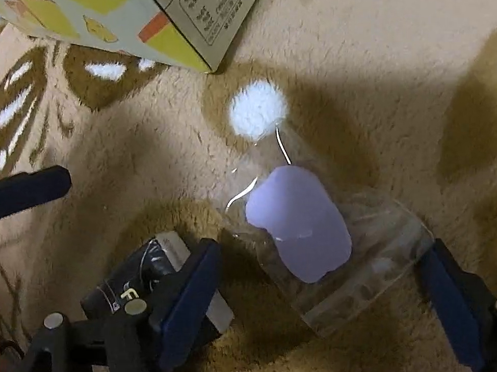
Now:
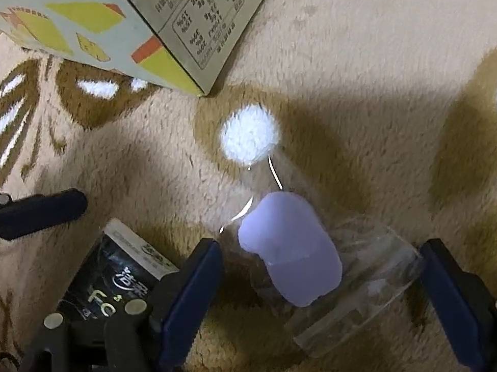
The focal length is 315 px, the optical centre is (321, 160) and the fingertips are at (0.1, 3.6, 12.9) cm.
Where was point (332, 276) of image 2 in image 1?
[341, 251]
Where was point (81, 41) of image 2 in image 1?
[89, 24]
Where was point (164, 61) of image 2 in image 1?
[171, 38]
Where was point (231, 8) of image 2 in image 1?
out of view
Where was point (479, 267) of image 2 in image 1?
[490, 243]
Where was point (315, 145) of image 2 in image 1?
[323, 119]
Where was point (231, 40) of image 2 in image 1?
[238, 18]
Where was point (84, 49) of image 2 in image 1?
[91, 32]
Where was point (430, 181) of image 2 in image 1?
[439, 155]
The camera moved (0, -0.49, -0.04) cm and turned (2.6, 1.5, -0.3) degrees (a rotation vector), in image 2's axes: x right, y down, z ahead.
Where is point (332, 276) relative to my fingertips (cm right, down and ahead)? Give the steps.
Match in image 1: (341, 251)
Lens distortion: too large to triangulate
Depth ≈ 10.5 cm
Right of the camera ≈ 0.4 cm
Down from the camera ≈ 4.1 cm
From the fingertips = (right, down, depth) - fingertips = (0.4, 4.1, 10.5) - (0.1, 3.6, 12.9) = (0.3, 0.5, -2.4) cm
Would closing now pinch that exact spot? yes
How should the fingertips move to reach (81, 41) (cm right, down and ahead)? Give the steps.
Match in image 1: (89, 24)
Lens distortion: too large to triangulate
Depth ≈ 11.2 cm
Right of the camera ≈ -11.6 cm
Down from the camera ≈ -5.8 cm
From the fingertips = (right, down, depth) - fingertips = (-11.6, -5.8, 11.2) - (0.1, 3.6, 12.9) = (-11.7, -9.4, -1.7) cm
Would closing now pinch that exact spot? no
